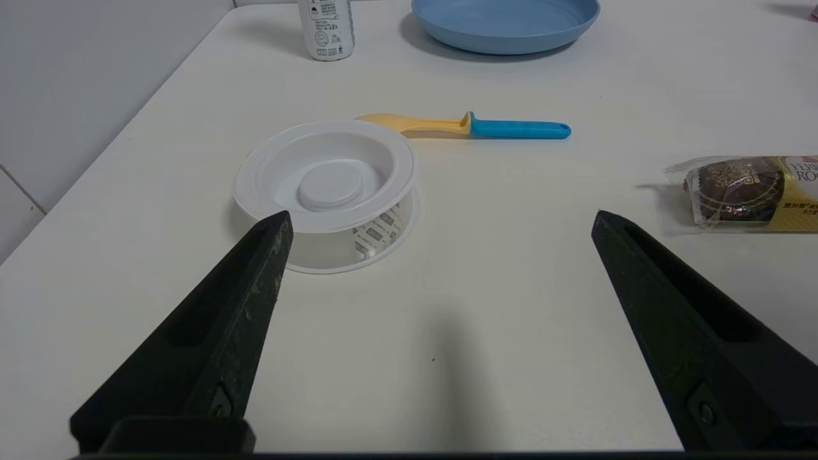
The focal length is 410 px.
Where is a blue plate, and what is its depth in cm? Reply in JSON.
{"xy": [495, 24], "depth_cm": 45.3}
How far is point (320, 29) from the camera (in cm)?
38.0
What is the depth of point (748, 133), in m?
0.298
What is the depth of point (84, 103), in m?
0.298
